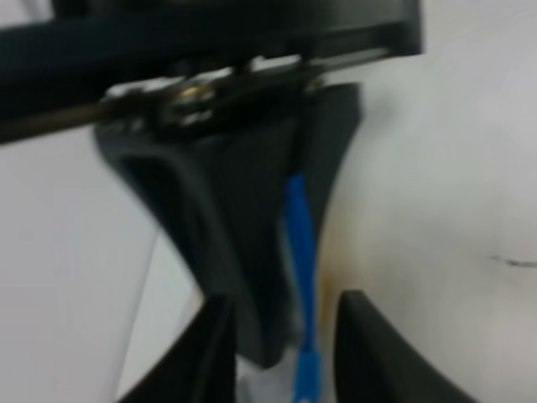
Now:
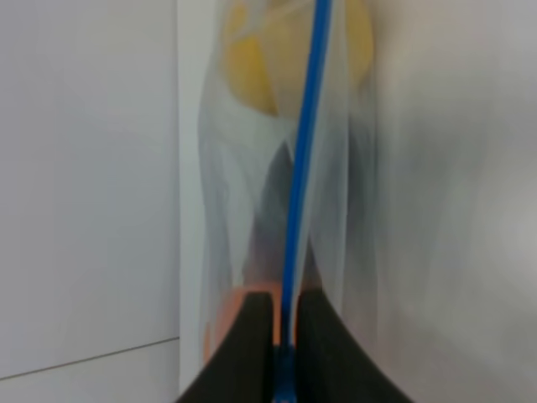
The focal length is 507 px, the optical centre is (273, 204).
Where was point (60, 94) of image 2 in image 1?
[46, 242]
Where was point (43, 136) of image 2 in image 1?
[18, 277]
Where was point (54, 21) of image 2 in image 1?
[61, 180]
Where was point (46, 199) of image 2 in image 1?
[2, 336]
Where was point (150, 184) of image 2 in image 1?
[105, 333]
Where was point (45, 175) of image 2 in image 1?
[9, 313]
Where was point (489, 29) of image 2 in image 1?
[417, 328]
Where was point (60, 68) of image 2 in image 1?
[53, 220]
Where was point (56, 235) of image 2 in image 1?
[1, 372]
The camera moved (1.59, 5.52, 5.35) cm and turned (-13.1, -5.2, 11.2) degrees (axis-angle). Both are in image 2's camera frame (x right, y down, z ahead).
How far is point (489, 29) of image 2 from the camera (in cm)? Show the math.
Match in image 1: (417, 328)
Lens distortion: small
Without the rotation = (417, 328) rotated by (13.1, 5.2, -11.2) degrees = (475, 178)
Parallax in y = 178 - 29 = 149 px
Pixels from centre = 178 - 204 = -26 px
Depth = (focal length * move down - pixels from centre * move ahead) / parallax = (507 * 5.52 - (-26) * 5.35) / 149 = (2798.64 - (-139.1)) / 149 = 2937.74 / 149 = 19.7 cm
